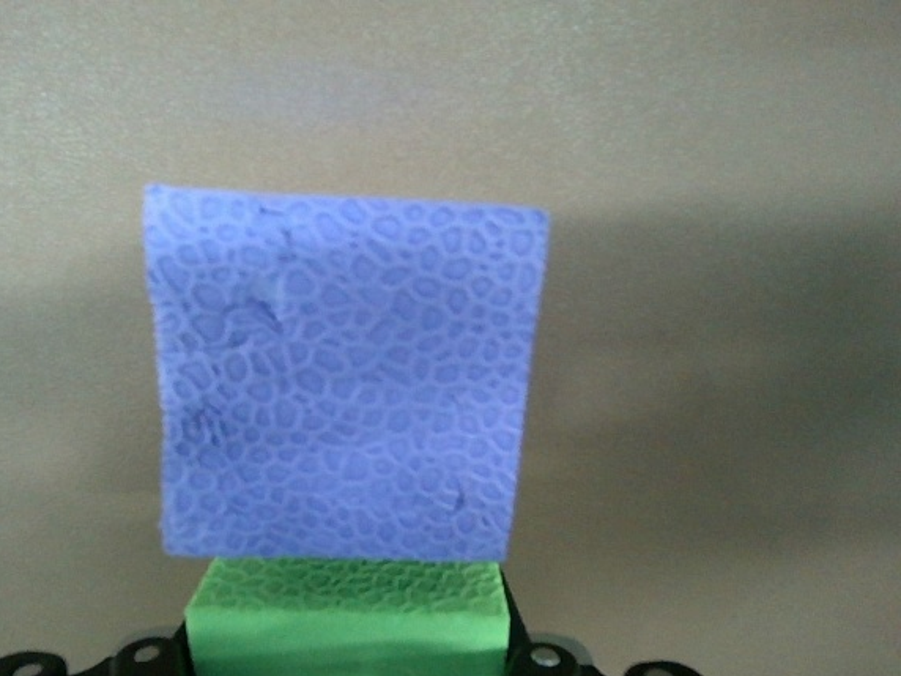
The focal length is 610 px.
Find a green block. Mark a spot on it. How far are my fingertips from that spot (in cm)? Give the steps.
Where the fingertips would meet: pixel (363, 615), depth ≈ 16.4 cm
Green block: pixel (348, 662), depth ≈ 11.1 cm
Ahead = object depth - fingertip depth = 11.1 - 16.4 = -5.3 cm
Right of the fingertips ≈ 0.1 cm
Down from the fingertips ≈ -1.2 cm
Straight-line distance = sqrt(ahead^2 + right^2 + down^2) = sqrt((-5.3)^2 + 0.1^2 + (-1.2)^2) = 5.4 cm
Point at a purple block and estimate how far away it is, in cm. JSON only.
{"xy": [342, 378], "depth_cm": 9.2}
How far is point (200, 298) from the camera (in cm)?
8.8
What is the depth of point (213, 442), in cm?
9.4
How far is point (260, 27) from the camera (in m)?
0.130
